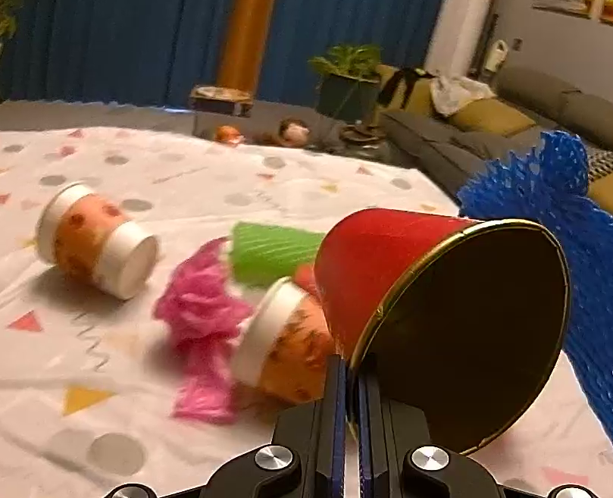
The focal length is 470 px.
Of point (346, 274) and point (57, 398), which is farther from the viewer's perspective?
point (57, 398)

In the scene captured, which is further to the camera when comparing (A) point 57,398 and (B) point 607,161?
(B) point 607,161

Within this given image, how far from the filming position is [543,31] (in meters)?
2.62

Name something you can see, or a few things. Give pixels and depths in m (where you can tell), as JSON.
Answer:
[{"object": "pink plastic bag", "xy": [198, 319], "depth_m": 0.274}, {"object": "green foam sleeve", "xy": [273, 245], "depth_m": 0.388}, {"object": "red paper cup", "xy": [396, 259], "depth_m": 0.115}, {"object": "net", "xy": [608, 303]}, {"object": "orange-and-white cup", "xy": [95, 243], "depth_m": 0.304}]

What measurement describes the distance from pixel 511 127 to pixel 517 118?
0.404 ft

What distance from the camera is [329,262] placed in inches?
5.89

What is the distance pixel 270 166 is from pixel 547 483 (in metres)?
0.52

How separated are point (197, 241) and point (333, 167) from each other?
1.060ft

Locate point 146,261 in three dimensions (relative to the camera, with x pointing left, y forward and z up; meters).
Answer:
(0.120, 0.333, -0.009)

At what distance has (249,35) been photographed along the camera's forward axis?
298.9 cm

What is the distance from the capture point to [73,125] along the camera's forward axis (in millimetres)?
2492

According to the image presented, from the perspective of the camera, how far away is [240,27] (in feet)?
9.64

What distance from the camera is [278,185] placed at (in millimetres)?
586

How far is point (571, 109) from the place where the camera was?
85.91 inches

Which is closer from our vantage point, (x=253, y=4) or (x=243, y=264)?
(x=243, y=264)

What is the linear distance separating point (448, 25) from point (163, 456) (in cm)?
353.4

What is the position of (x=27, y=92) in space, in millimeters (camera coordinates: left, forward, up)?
(2055, 2780, 1129)

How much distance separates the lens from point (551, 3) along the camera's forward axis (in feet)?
8.26
